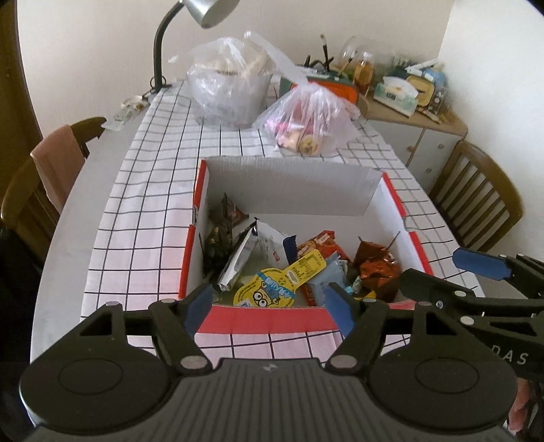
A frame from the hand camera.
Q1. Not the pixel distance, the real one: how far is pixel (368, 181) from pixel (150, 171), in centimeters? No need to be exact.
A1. 40 centimeters

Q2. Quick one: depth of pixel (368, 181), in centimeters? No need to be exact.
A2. 37 centimeters

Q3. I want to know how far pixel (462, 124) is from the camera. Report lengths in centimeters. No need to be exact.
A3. 82 centimeters

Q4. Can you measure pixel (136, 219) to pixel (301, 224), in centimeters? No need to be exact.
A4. 27 centimeters

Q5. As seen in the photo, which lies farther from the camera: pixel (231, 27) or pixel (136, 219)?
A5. pixel (231, 27)

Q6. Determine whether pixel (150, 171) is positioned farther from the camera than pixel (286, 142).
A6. no

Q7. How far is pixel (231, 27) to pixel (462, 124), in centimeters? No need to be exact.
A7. 102 centimeters

